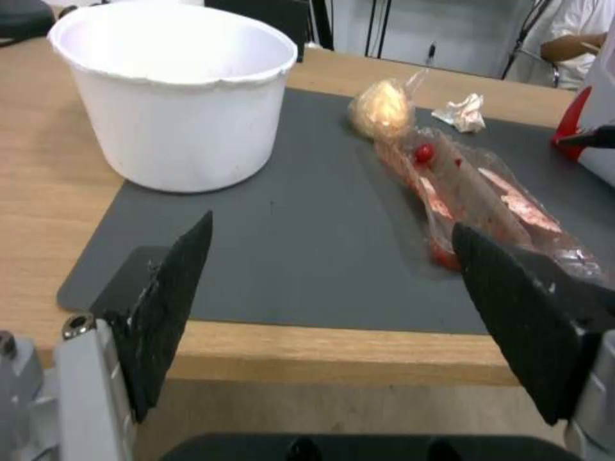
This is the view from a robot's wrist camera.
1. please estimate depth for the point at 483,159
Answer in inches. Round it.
17 inches
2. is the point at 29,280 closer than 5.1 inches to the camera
no
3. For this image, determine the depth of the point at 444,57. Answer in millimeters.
3071 millimeters
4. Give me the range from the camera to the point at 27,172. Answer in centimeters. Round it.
29 centimeters
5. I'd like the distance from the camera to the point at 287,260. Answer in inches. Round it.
11 inches
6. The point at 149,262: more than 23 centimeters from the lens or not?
no
